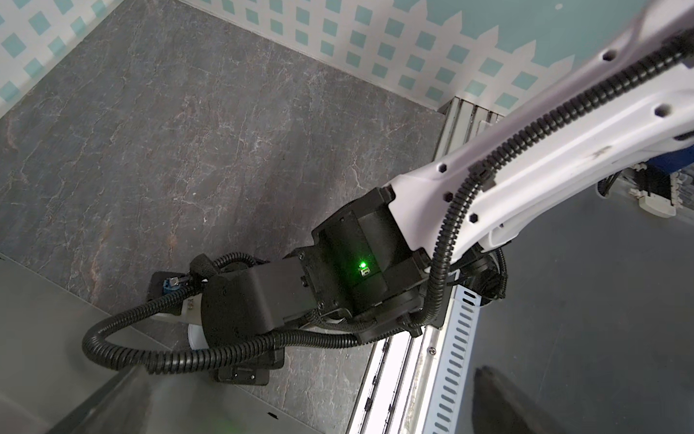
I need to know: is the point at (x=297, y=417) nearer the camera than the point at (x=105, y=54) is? Yes
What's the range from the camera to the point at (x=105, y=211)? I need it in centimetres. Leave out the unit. 46.2
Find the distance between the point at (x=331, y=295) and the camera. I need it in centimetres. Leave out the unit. 24.7
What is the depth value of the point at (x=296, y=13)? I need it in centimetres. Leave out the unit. 62.7
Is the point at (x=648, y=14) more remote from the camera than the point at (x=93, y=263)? No
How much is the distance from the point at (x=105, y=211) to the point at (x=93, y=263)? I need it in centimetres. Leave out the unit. 7.7
